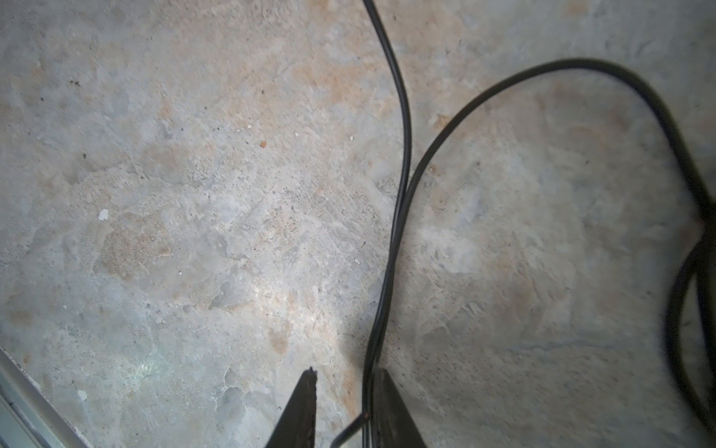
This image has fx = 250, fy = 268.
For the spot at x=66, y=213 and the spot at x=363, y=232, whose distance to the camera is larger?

the spot at x=66, y=213

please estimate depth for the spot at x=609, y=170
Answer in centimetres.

~9.4 cm

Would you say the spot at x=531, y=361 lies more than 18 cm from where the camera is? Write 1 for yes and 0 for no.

0

